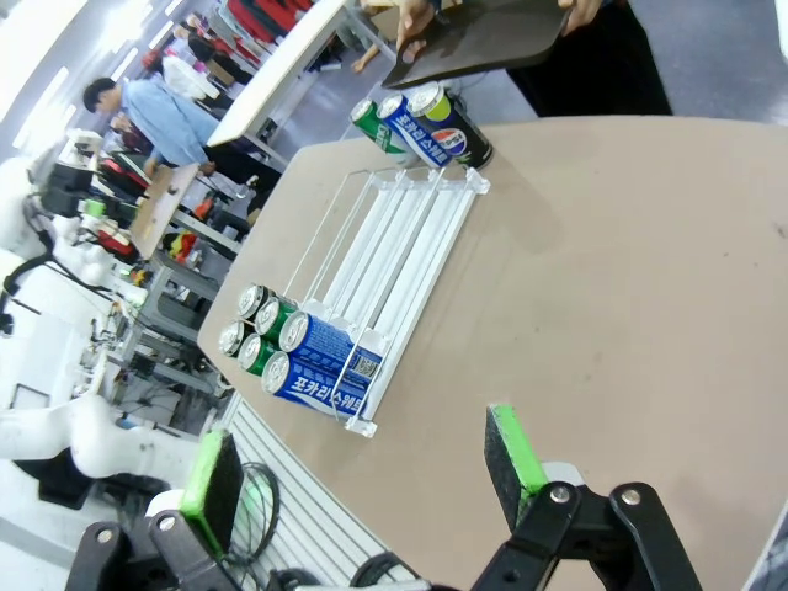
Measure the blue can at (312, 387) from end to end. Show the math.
Real size ≈ 13.3 cm
Edge pixels: (263, 368), (361, 407)
Size in the image = √((361 - 263)² + (407 - 368)²) = 105 px
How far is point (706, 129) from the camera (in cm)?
39.9
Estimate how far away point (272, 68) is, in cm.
202.6
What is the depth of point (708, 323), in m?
0.338
